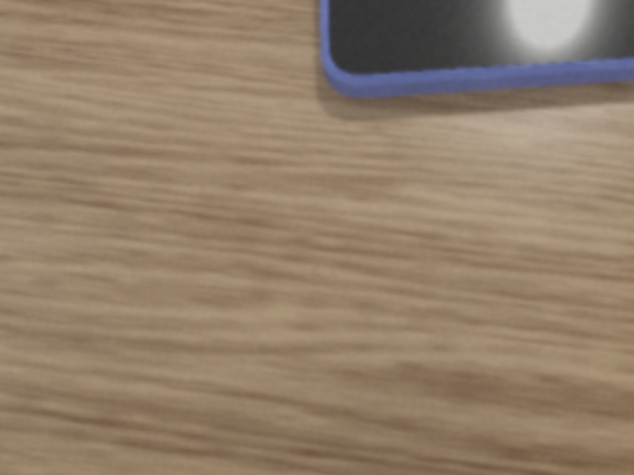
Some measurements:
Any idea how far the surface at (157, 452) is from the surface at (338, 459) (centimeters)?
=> about 3.5 cm
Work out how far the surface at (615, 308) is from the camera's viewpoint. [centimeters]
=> about 19.0 cm
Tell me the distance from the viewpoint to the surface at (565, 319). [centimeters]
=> about 19.0 cm
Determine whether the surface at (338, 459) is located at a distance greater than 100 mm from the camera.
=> yes
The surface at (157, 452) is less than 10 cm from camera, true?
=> no
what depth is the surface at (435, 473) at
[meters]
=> about 0.180 m
